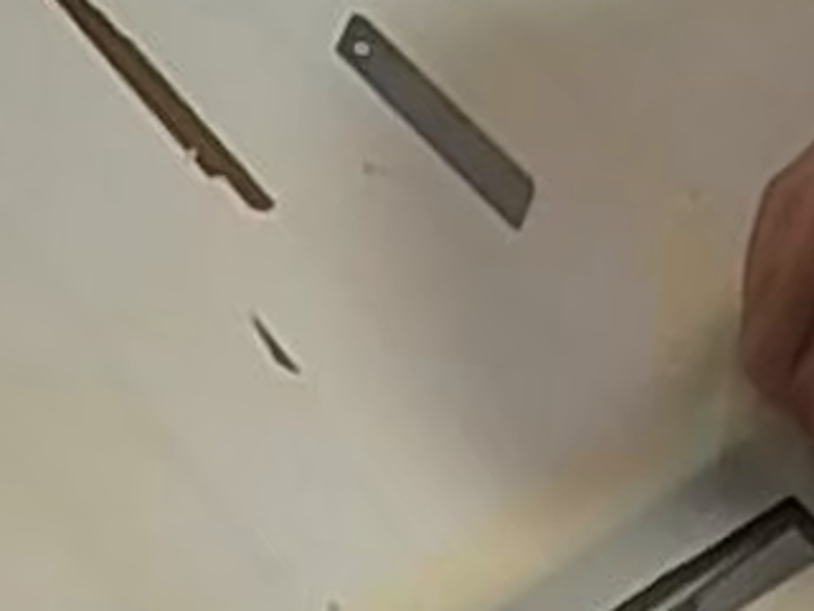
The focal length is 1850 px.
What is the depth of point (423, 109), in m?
0.63
